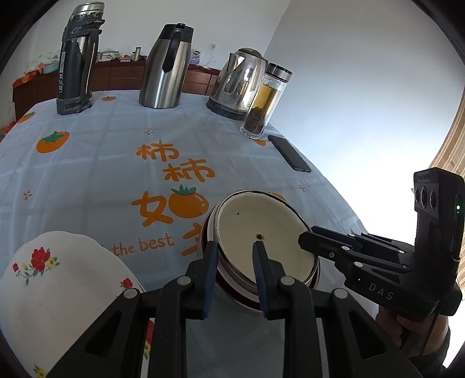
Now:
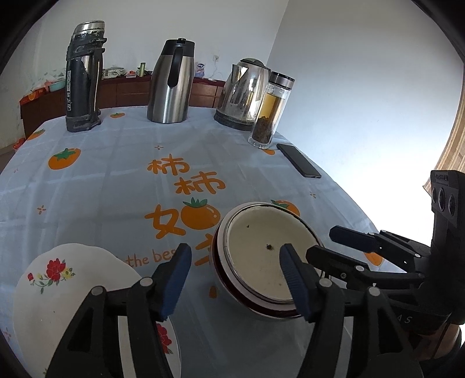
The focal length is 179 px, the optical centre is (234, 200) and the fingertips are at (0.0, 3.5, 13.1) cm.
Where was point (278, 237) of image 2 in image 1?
[268, 225]
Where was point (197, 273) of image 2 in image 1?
[184, 263]
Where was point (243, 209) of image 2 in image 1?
[234, 194]
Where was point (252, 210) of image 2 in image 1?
[243, 195]
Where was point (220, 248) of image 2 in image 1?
[210, 235]
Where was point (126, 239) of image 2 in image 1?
[112, 226]
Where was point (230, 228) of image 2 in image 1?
[220, 214]
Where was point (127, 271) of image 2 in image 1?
[113, 261]
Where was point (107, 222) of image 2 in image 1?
[94, 209]
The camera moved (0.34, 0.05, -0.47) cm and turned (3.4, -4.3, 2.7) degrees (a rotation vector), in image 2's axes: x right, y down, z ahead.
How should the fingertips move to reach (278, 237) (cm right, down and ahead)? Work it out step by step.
Same point in image 1: (268, 225)
Lens distortion: small
Without the rotation = (268, 225) rotated by (-3.4, 4.3, -2.7) degrees = (284, 234)
Parallax in x = 284 - 278 = 6 px, too small to triangulate
Depth by eye: about 19.4 cm
Right of the camera: about 4.9 cm
Down from the camera: about 4.1 cm
Offset = (right, down, depth) - fingertips = (4.9, 4.1, 19.4) - (0.0, 3.5, 13.1) = (4.9, 0.6, 6.3) cm
Between the fingers? no
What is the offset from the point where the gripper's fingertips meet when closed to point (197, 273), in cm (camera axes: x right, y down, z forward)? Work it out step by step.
Same point in image 1: (184, 263)
Lens distortion: small
Without the rotation = (184, 263) rotated by (-3.4, 4.3, -2.7) degrees = (200, 276)
Parallax in x = 200 - 197 = 3 px, too small to triangulate
Depth by eye: about 18.6 cm
Right of the camera: about -4.2 cm
Down from the camera: about 8.2 cm
Offset = (right, down, depth) - fingertips = (-4.2, 8.2, 18.6) - (0.0, 3.5, 13.1) = (-4.2, 4.7, 5.5) cm
Between the fingers? no
